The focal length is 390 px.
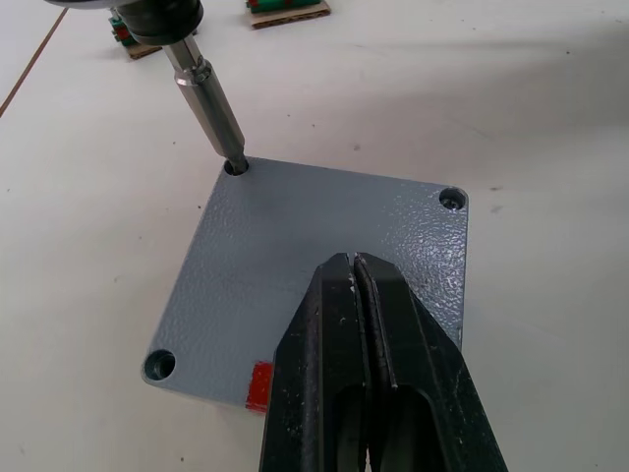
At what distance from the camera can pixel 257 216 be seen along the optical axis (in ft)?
0.365

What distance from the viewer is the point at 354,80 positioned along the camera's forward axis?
0.700 feet

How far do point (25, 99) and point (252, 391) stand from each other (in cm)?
22.6

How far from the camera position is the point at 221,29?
23.7 cm

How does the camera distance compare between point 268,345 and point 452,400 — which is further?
point 268,345

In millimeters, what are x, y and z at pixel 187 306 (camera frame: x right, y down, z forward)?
(-33, 18, 100)

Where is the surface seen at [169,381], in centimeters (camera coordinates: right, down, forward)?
(-3.5, 3.5, 9.2)

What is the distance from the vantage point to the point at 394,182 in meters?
0.117

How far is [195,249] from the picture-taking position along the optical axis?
0.107m

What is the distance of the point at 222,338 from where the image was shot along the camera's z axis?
9.6cm

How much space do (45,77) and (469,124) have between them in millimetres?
240

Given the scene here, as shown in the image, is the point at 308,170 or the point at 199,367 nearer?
the point at 199,367

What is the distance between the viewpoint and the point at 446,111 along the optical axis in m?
0.200

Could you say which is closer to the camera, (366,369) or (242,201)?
(366,369)

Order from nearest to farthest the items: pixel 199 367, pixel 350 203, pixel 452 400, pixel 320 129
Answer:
pixel 452 400 < pixel 199 367 < pixel 350 203 < pixel 320 129

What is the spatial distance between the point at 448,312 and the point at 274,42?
0.197 meters

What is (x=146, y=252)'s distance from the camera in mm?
169

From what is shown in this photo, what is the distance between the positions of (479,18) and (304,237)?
0.212 m

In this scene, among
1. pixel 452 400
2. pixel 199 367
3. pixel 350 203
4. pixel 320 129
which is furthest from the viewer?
pixel 320 129

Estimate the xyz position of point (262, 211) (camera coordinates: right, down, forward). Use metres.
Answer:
(-0.015, -0.007, 0.112)

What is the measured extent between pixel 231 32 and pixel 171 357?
0.208 m

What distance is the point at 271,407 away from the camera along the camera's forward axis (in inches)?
2.28
